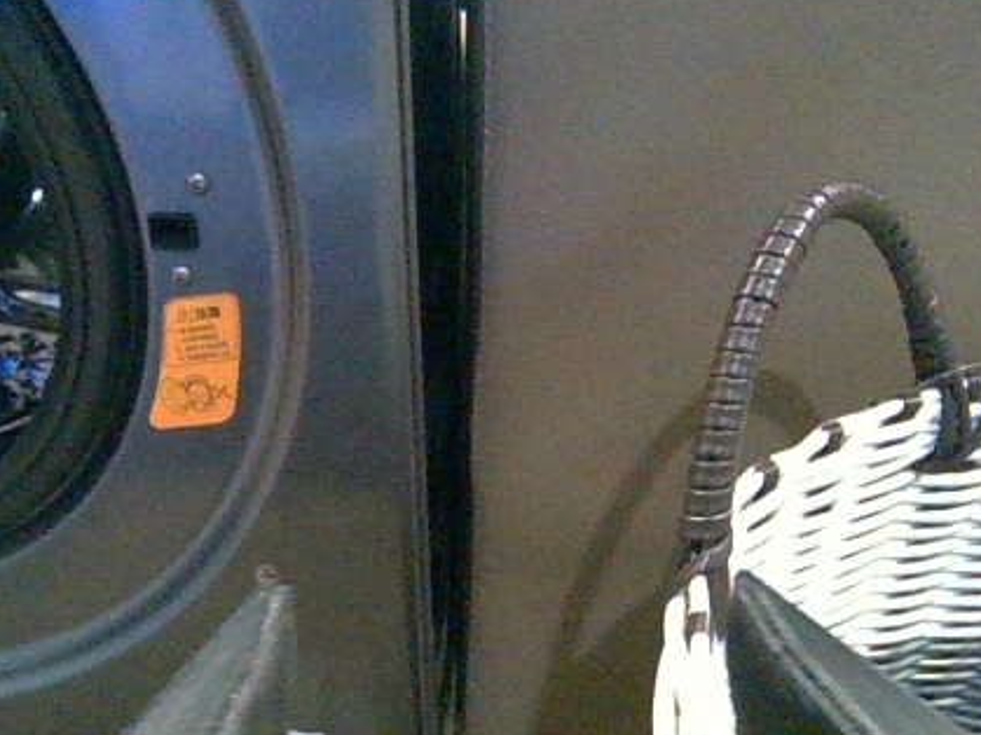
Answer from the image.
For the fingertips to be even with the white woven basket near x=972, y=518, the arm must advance 0.184 m.
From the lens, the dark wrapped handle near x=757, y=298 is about 0.225 m away.
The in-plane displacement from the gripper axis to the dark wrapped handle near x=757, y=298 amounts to 0.076 m to the right and 0.024 m down.
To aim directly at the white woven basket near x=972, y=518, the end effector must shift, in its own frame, down.
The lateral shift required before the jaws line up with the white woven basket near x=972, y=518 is 0.189 m to the right.
